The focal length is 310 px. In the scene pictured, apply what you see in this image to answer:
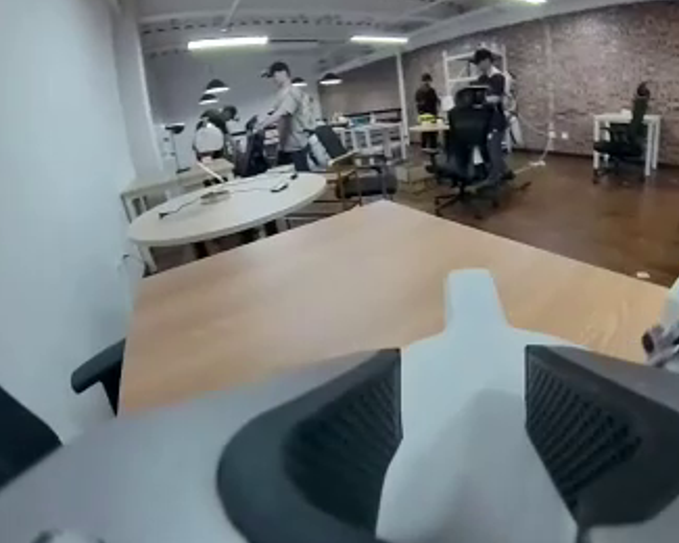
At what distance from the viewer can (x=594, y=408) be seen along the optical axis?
2.44 inches

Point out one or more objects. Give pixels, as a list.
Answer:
- kettle (469,376)

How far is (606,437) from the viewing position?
5.7 centimetres

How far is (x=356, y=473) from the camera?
9.4cm

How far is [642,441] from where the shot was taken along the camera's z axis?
46 millimetres

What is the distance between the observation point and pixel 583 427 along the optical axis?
2.59 inches
